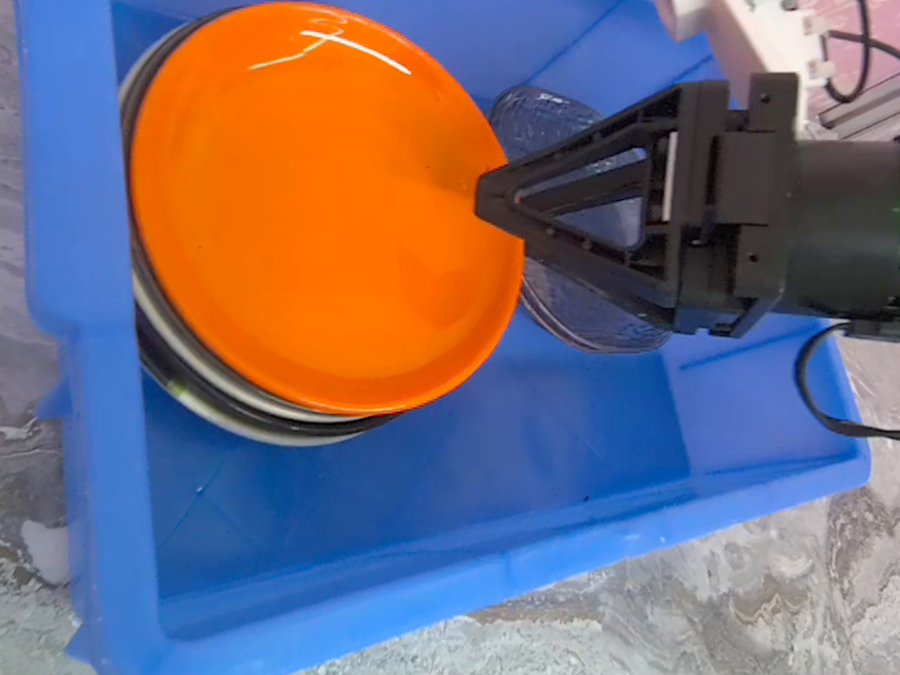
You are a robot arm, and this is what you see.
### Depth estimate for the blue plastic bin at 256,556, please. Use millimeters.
254 mm

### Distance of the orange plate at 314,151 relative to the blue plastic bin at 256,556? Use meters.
0.140 m

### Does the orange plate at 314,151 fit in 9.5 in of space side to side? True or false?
True

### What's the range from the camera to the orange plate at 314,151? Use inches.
10.7 in

